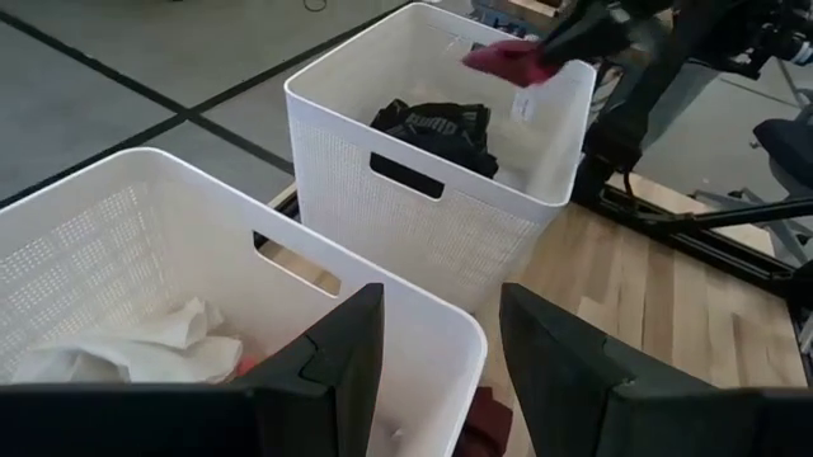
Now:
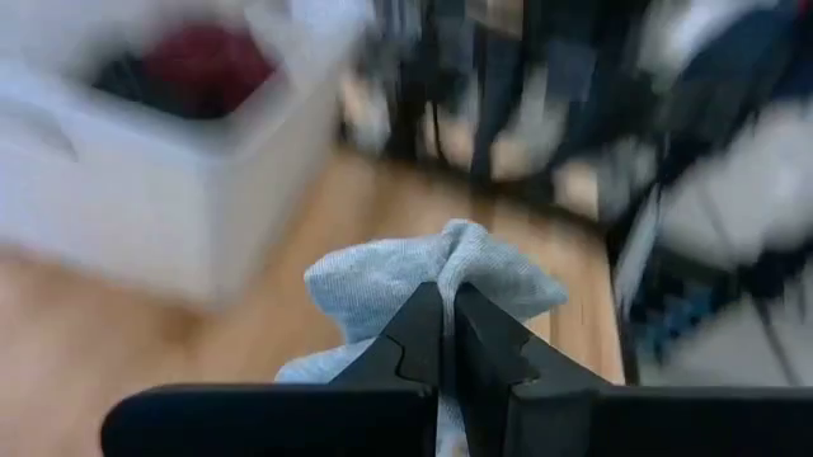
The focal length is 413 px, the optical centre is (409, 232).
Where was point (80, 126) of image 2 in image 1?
[464, 188]
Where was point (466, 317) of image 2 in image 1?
on the gripper
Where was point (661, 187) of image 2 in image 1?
out of view
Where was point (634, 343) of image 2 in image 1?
out of view
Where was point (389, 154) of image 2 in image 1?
[576, 198]
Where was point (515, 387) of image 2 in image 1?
on the gripper
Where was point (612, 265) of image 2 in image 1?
[796, 322]
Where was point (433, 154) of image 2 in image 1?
[617, 201]
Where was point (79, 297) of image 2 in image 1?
hidden
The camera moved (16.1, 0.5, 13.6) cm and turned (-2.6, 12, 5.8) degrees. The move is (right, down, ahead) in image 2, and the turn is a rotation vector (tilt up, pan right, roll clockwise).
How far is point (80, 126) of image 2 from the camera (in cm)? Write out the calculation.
Match in image 1: (464, 188)
Lens distortion: small
Corrected for the turn = (464, 188) rotated by (2.6, -12, -5.8) degrees = (372, 168)
Parallax in x = 372 − 80 = 292 px
Pixels from centre = 372 − 409 = -37 px
Depth = (focal length × move right − pixels from centre × move ahead) / parallax = (413 × 16.1 − (-37) × 13.6) / 292 = (6649.3 − (-503.2)) / 292 = 7152.5 / 292 = 24.5 cm
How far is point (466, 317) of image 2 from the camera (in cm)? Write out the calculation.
Match in image 1: it moves with the camera, so can't triangulate
Depth by eye ≈ 8.2 cm
